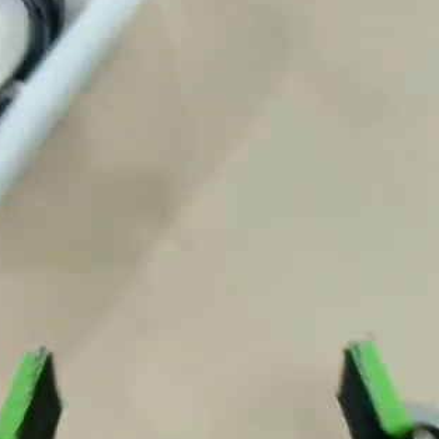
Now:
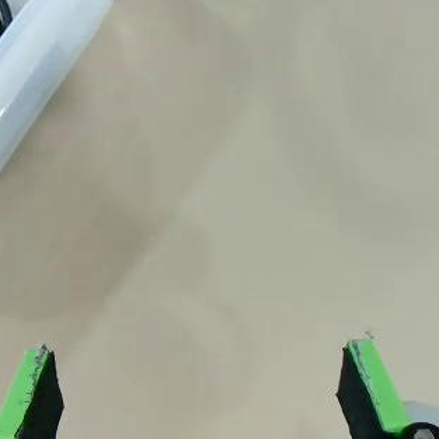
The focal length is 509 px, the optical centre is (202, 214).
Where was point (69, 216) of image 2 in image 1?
[112, 178]
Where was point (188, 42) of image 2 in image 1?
[227, 20]
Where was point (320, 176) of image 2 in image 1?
[342, 150]
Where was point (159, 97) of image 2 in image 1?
[198, 70]
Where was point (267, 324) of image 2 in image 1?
[289, 281]
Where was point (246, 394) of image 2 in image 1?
[268, 344]
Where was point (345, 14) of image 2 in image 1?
[371, 2]
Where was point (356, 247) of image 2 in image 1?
[371, 216]
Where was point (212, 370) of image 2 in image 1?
[239, 322]
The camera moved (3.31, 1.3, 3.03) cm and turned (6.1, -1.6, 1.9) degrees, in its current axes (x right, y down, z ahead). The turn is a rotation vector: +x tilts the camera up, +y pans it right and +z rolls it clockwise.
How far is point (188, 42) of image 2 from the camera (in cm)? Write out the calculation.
Same point in image 1: (227, 20)
Lens distortion: too large to triangulate
Depth: about 32.9 cm
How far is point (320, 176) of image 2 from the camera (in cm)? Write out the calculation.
Same point in image 1: (342, 150)
Lens distortion: too large to triangulate
Depth: about 32.3 cm
